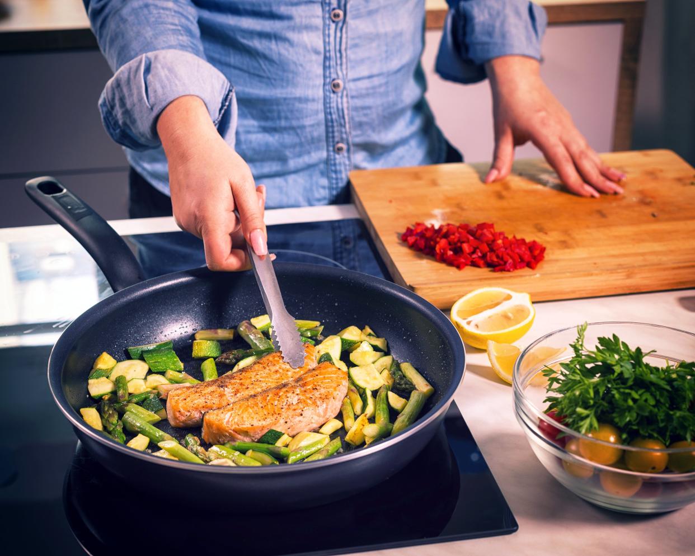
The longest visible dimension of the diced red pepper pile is 0.114 meters.
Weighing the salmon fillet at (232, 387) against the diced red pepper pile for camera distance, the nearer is the salmon fillet.
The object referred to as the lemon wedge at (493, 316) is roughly 0.061 meters long.
